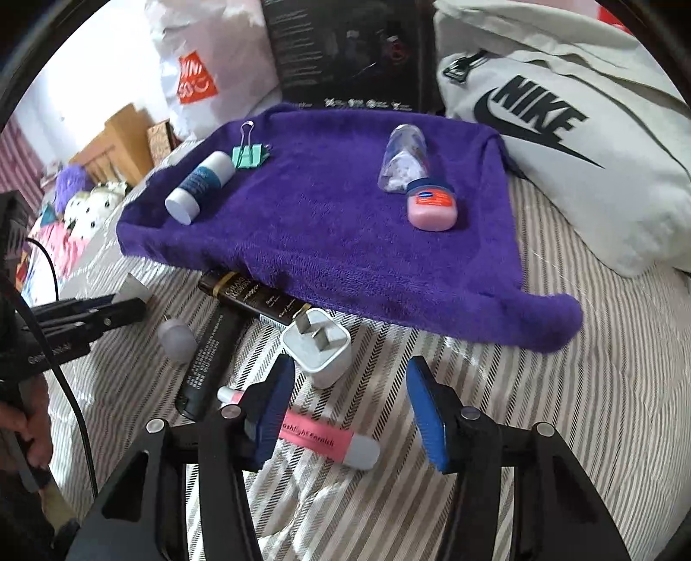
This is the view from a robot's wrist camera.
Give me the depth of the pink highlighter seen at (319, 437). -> 108 millimeters.
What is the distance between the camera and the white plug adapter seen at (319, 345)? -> I'd say 113 millimeters.
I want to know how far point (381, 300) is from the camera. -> Roughly 122 millimeters from the viewpoint.
